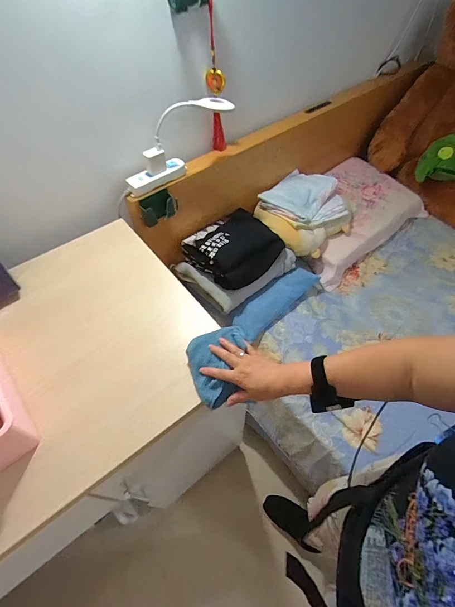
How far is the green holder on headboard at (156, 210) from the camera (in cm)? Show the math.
Opposite edges: (141, 218), (176, 200)
Physical size ≈ 11.2 cm
Size in the image = √((176 − 141)² + (218 − 200)²) = 39 px
Focal length ≈ 310 px
Distance = focal length × physical size ÷ size in the image = 310 × 11.2 ÷ 39 = 89.0 cm
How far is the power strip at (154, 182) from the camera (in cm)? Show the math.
Opposite edges: (129, 189), (185, 163)
Physical size ≈ 17.7 cm
Size in the image = √((185 − 129)² + (189 − 163)²) = 62 px
Distance = focal length × physical size ÷ size in the image = 310 × 17.7 ÷ 62 = 88.5 cm
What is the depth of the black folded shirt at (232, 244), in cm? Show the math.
Opposite edges: (206, 227), (262, 275)
Physical size ≈ 24.9 cm
Size in the image = √((262 − 206)² + (275 − 227)²) = 74 px
Distance = focal length × physical size ÷ size in the image = 310 × 24.9 ÷ 74 = 104.3 cm
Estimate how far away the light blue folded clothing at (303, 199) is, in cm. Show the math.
Opposite edges: (258, 202), (344, 202)
Physical size ≈ 31.7 cm
Size in the image = 344 − 258 = 86 px
Distance = focal length × physical size ÷ size in the image = 310 × 31.7 ÷ 86 = 114.3 cm
